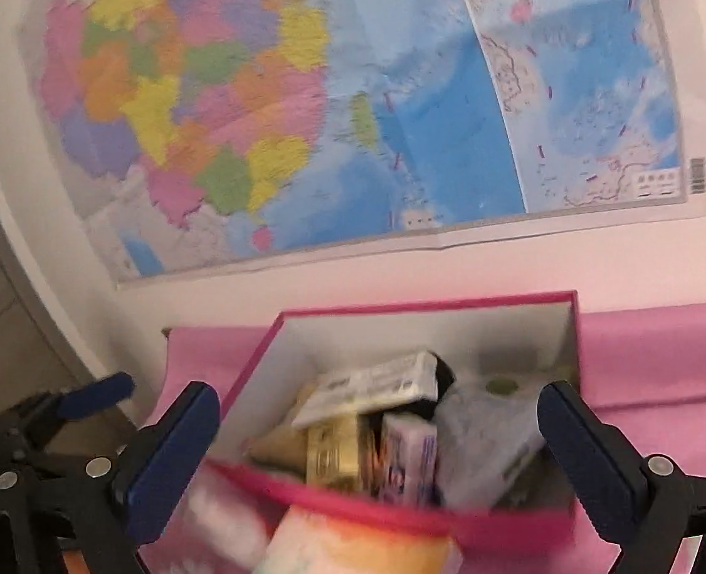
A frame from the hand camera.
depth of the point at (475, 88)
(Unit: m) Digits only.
0.234
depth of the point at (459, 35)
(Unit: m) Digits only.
0.215
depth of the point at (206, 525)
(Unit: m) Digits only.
0.217
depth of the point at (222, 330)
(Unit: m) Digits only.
0.542
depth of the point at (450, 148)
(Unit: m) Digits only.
0.269
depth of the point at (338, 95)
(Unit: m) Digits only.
0.280
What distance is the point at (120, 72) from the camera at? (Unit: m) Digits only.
0.366
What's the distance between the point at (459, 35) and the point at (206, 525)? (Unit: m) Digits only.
0.377
